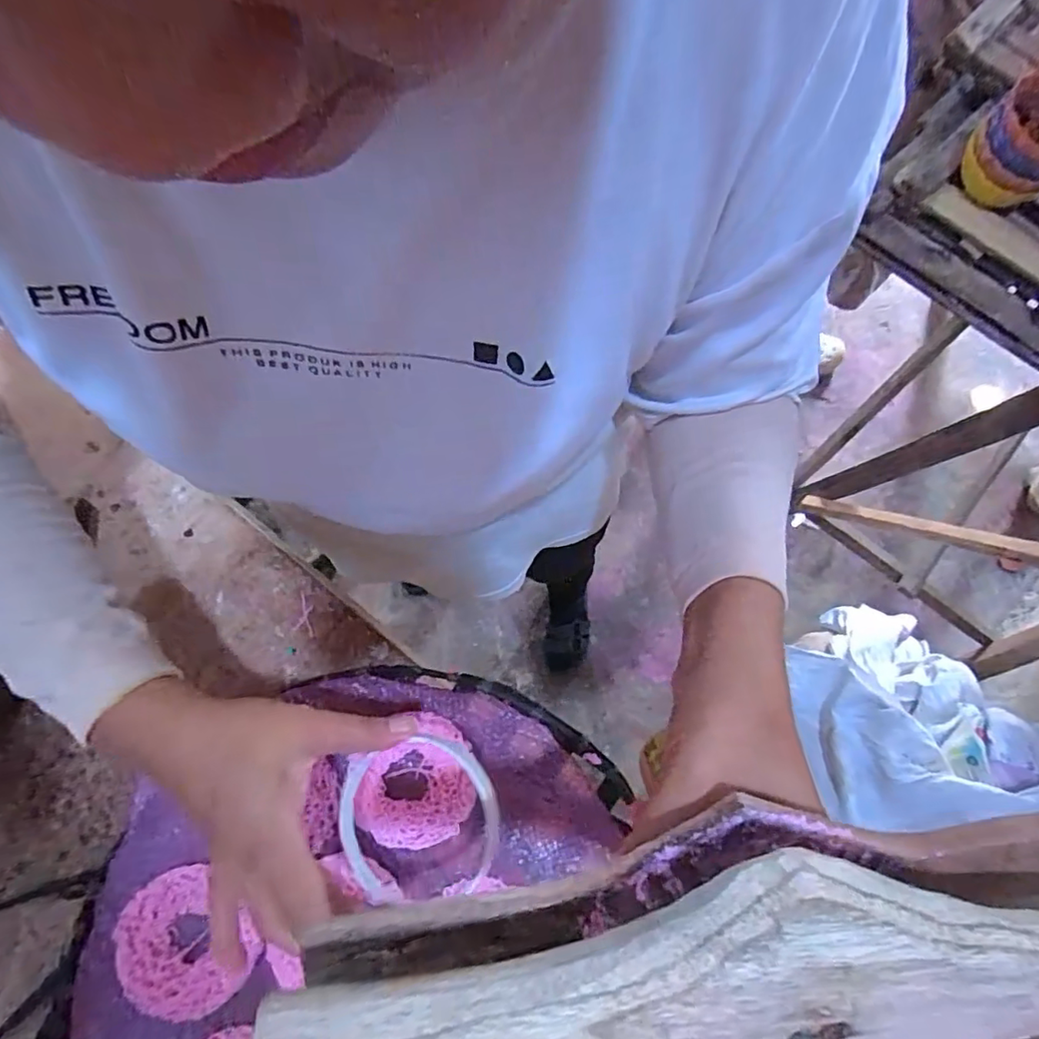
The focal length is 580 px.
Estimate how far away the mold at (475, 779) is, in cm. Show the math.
Edge pixels: (455, 740), (456, 892)
True span ~ 8.0 cm
Apparent span = sqrt((456 - 455)**2 + (892 - 740)**2) = 152 px
Distance = focal length * true span / apparent span = 580 * 8.0 / 152 = 30.5 cm
